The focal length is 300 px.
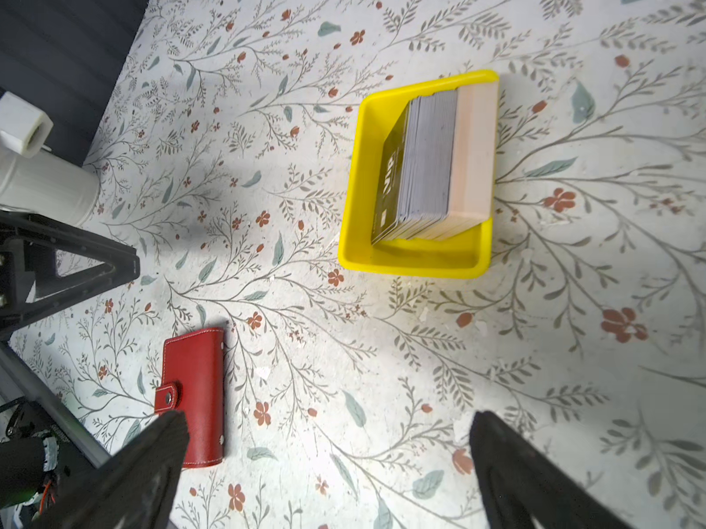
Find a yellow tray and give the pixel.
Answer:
[416, 267]

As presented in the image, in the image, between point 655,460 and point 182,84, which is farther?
point 182,84

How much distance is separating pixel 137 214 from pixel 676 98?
0.526 m

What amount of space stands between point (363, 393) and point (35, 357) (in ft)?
1.670

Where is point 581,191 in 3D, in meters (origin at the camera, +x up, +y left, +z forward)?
(0.043, -0.143, 0.197)

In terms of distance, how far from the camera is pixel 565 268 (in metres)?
0.190

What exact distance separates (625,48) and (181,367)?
0.406 m

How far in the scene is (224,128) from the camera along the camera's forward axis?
355 millimetres

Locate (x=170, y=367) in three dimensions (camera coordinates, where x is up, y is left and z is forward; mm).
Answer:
(-90, 172, 269)

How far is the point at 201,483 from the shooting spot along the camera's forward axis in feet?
0.824

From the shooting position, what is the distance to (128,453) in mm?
71

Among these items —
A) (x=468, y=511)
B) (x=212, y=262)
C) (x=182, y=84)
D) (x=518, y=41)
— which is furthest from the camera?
(x=182, y=84)

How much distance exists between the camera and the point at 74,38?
496 millimetres

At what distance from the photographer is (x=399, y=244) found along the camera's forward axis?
229 mm

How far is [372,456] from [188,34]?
0.586 meters

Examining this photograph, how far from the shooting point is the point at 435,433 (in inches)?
7.70

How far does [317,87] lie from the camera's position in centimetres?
30.7
